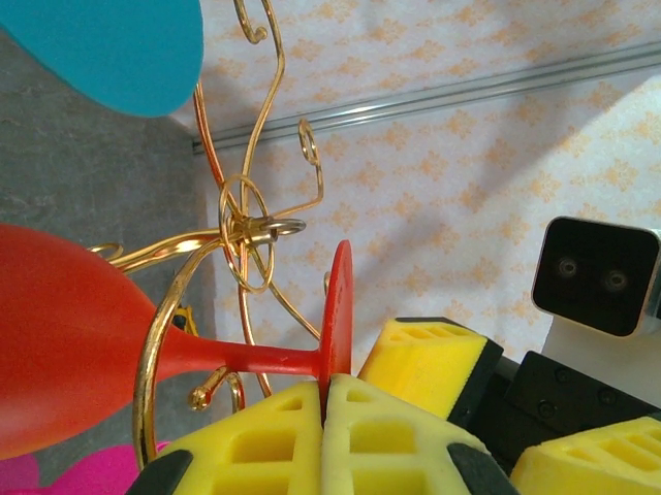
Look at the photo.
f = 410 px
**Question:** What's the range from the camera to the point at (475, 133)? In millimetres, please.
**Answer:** Roughly 763 millimetres from the viewpoint.

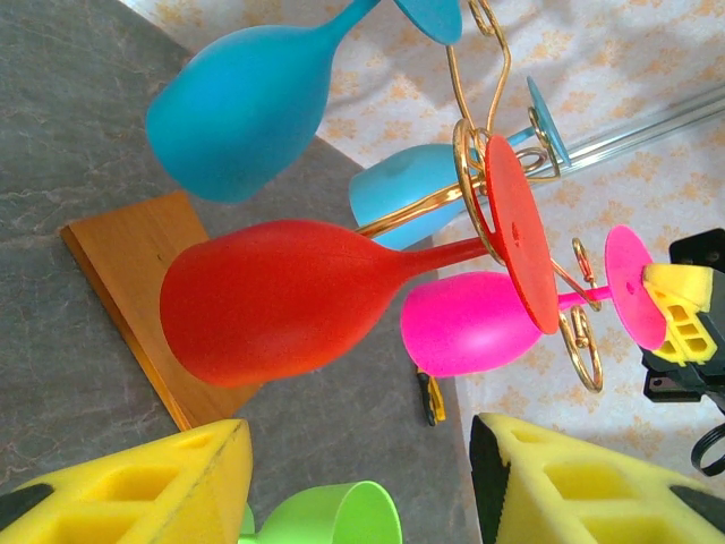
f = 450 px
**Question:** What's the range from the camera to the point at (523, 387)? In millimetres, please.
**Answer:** Roughly 802 millimetres from the viewpoint.

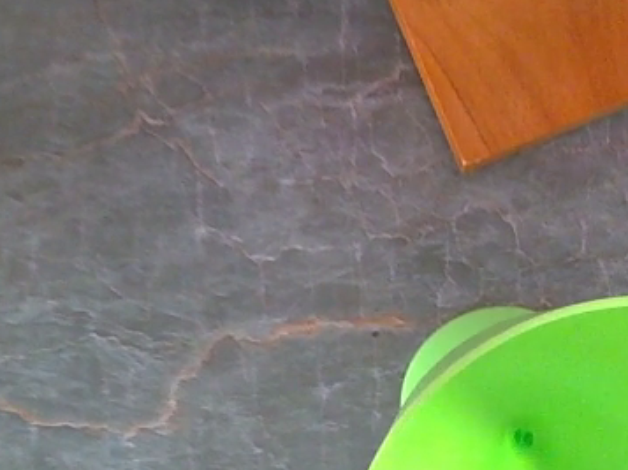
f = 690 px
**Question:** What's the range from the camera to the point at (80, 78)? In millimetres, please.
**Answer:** Roughly 289 millimetres from the viewpoint.

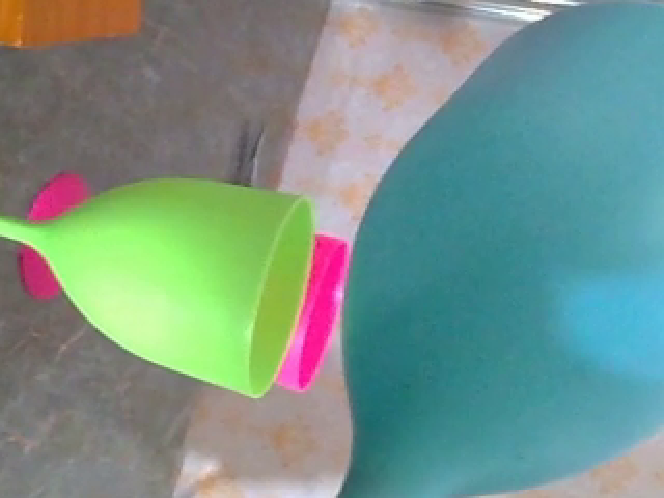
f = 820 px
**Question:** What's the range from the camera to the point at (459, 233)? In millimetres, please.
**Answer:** Roughly 143 millimetres from the viewpoint.

